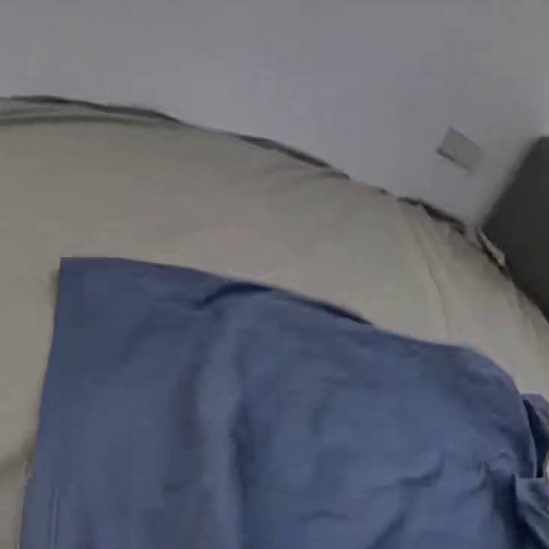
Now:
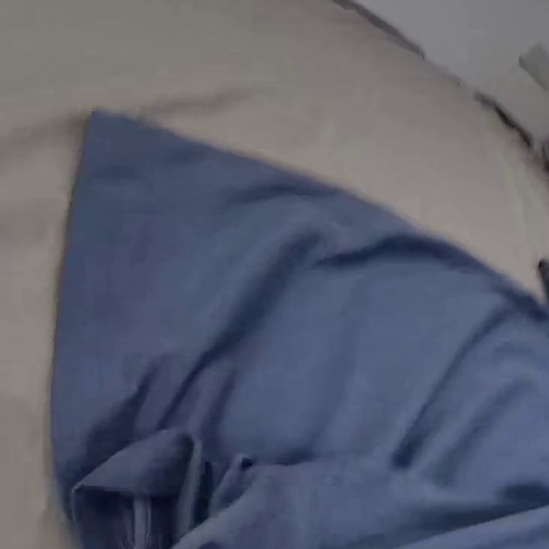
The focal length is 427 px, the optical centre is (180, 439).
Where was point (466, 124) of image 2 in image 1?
[389, 261]
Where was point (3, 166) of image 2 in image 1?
out of view
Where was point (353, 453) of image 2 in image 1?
out of view
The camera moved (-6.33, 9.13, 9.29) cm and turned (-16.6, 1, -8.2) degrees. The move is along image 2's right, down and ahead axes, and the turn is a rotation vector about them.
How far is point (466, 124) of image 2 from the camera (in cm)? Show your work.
Match in image 1: (389, 261)
Lens distortion: too large to triangulate
Estimated depth ≈ 51.3 cm
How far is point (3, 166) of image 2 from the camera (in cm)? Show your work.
Match in image 1: out of view, so can't triangulate
Estimated depth ≈ 16.3 cm
